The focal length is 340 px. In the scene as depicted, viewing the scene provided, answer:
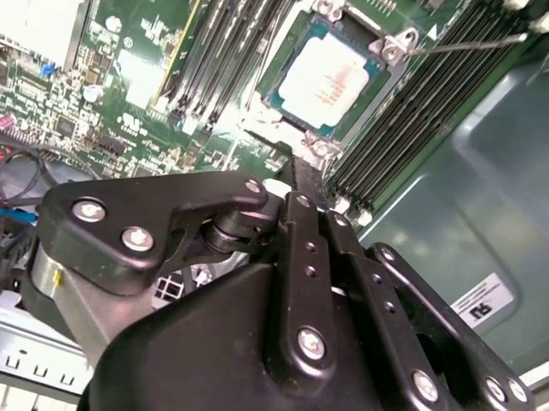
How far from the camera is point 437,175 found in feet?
0.724

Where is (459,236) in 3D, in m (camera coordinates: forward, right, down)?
(0.182, 0.100, 0.018)

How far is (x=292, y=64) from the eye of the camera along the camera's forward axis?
0.649 feet

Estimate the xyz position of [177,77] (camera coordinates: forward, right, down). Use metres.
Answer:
(0.203, -0.057, -0.075)

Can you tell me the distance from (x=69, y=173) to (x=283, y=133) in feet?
0.559

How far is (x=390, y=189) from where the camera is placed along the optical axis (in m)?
0.247

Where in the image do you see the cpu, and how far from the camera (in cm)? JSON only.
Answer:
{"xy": [330, 81], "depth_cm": 20.2}

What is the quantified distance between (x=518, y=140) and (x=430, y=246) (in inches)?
2.85

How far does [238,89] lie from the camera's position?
0.212 meters

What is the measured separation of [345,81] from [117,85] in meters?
0.142

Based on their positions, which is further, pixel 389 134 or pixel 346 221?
pixel 389 134

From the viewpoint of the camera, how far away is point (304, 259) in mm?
88

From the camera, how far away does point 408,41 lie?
19.6cm

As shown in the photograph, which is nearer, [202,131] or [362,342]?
[362,342]

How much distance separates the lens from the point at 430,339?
101 millimetres

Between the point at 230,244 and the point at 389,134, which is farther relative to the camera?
the point at 389,134

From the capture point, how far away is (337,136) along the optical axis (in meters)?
0.226

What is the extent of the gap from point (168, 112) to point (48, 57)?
0.078 m
